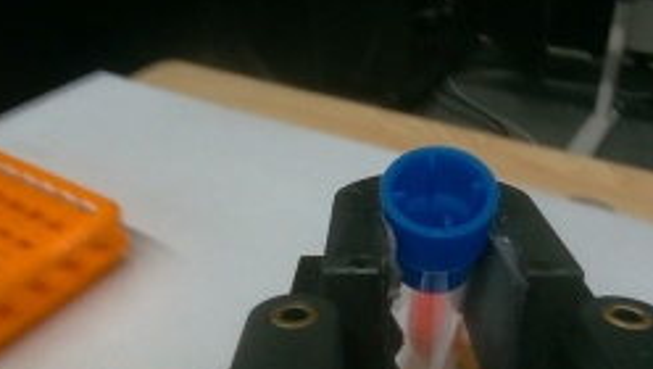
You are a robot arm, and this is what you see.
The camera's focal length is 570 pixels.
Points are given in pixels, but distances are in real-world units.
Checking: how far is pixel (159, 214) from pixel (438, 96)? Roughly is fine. 5 feet.
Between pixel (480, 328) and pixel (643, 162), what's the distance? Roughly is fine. 5 feet.
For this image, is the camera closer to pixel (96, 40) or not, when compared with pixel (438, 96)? Yep.
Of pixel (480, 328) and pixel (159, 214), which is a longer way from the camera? Pixel (159, 214).
